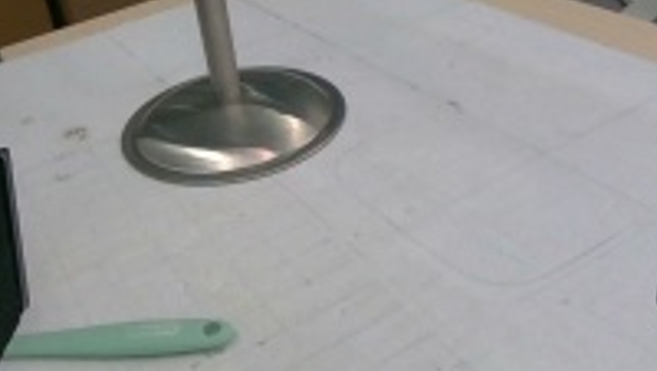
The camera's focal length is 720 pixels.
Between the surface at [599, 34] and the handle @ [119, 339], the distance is 0.403m.
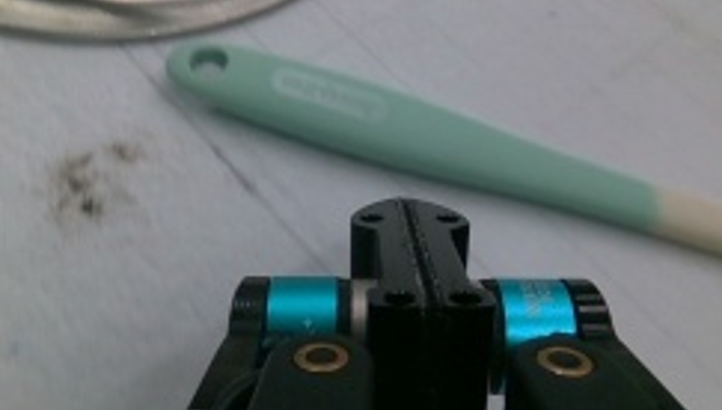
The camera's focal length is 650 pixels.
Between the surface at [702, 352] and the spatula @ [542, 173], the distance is 0.047m.
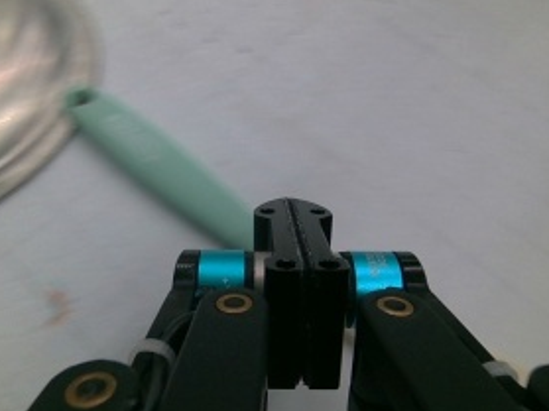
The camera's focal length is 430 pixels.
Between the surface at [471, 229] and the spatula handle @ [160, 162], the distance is 0.107m.
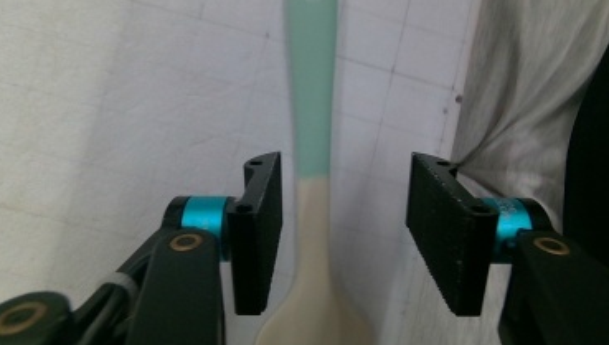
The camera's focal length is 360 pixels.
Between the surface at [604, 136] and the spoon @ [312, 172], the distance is 0.177m.
